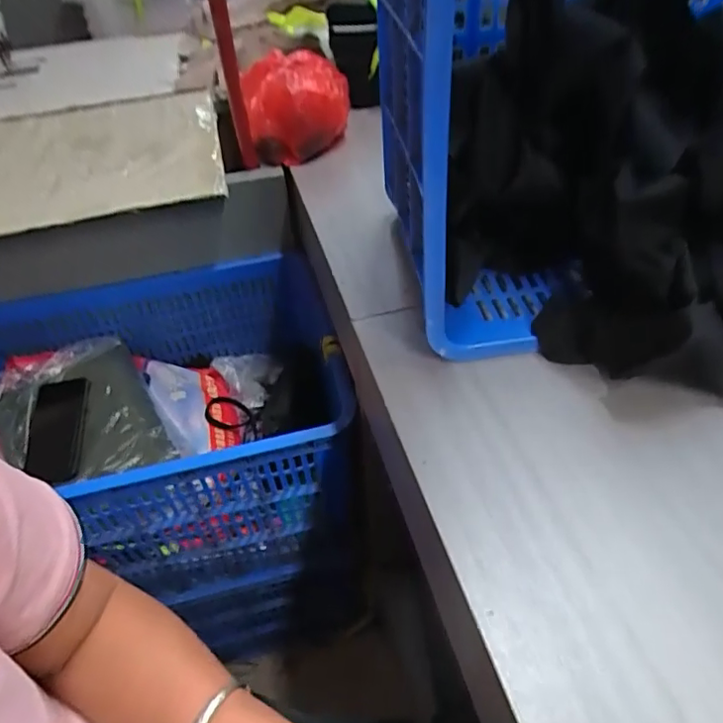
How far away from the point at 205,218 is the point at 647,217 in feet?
1.977

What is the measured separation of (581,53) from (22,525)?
550 millimetres

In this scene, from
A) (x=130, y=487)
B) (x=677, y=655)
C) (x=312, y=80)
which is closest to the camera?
(x=677, y=655)

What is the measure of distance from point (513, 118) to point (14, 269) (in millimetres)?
711

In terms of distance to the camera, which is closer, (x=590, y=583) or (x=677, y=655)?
(x=677, y=655)

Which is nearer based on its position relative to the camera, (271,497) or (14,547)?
(14,547)

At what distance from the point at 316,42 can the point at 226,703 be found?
1.046 metres

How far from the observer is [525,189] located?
21.82 inches

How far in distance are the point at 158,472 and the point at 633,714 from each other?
50.2 centimetres

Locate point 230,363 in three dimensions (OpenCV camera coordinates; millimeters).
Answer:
(-238, 4, 1027)

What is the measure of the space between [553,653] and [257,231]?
28.83 inches

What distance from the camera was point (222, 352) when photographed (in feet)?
3.350

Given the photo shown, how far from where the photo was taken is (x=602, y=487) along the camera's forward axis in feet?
1.475

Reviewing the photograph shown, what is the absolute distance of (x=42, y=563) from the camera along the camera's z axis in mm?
314

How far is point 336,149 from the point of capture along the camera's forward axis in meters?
0.926

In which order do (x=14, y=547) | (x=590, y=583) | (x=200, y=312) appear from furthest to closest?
(x=200, y=312)
(x=590, y=583)
(x=14, y=547)

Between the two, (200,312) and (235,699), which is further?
(200,312)

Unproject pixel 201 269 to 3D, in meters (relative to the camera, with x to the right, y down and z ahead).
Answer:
(-0.258, -0.148, 0.912)

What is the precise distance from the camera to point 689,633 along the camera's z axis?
36.2cm

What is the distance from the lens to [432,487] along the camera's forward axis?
1.499 feet

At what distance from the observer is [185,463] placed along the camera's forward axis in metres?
0.645

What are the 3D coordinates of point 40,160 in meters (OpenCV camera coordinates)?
(-0.520, -0.324, 0.914)

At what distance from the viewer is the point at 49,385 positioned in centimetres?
87.6
